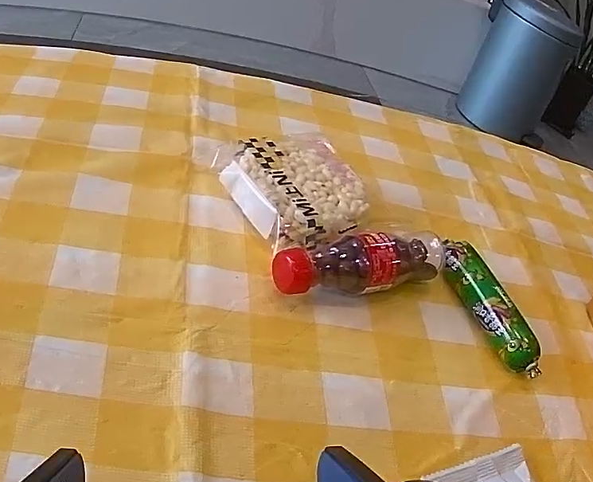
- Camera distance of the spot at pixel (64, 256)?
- 0.264 m
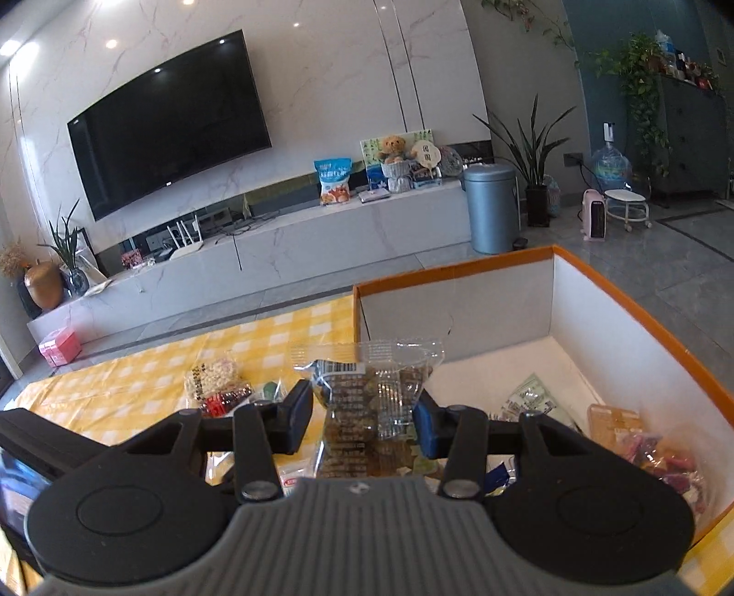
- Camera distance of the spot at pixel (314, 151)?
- 1.646 m
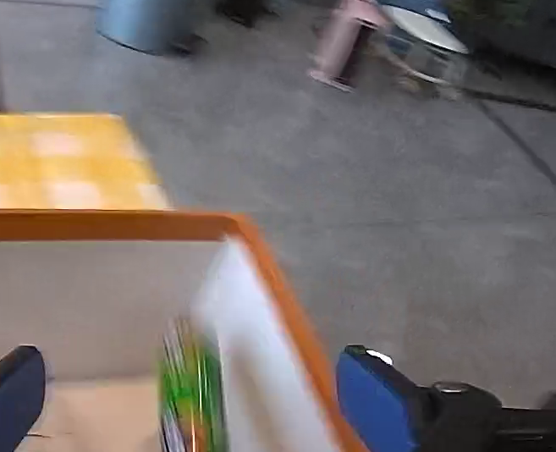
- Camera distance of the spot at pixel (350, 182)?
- 1.337 m
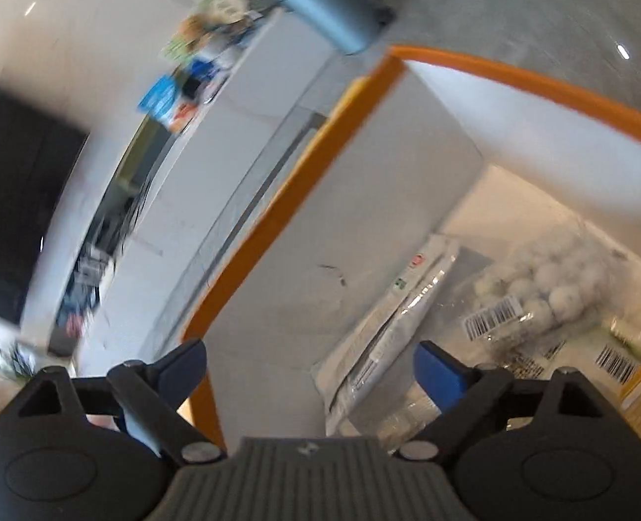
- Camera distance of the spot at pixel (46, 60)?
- 1.086 m
